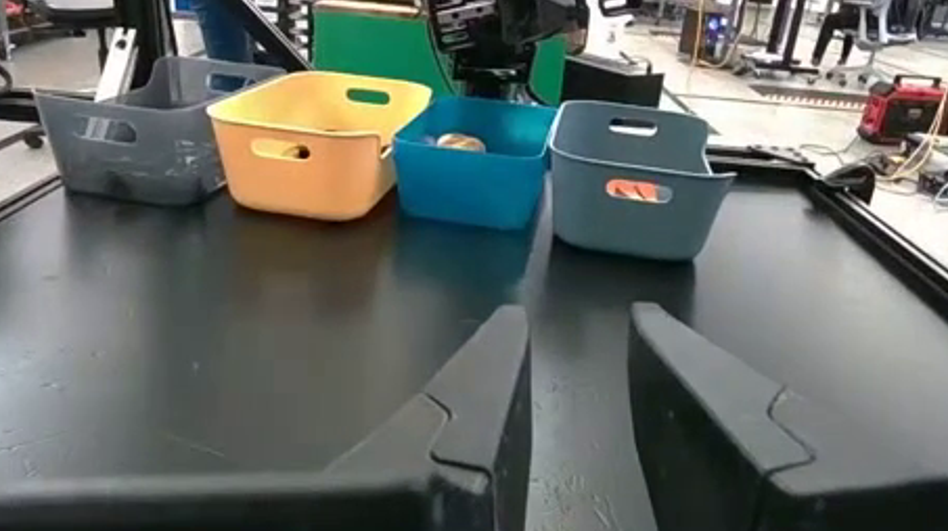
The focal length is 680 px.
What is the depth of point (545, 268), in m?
0.507
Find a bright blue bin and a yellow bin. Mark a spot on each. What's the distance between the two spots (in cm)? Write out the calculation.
Bright blue bin: at (469, 189), depth ≈ 55.3 cm
Yellow bin: at (329, 136), depth ≈ 50.9 cm
Offset in the image plane ≈ 10.8 cm
Depth offset = 55.3 − 50.9 = 4.4 cm
Straight-line distance = √(offset in the image plane² + depth offset²) = √(10.8² + 4.4²) = 11.7 cm
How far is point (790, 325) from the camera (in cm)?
46.1
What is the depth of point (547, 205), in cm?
62.6
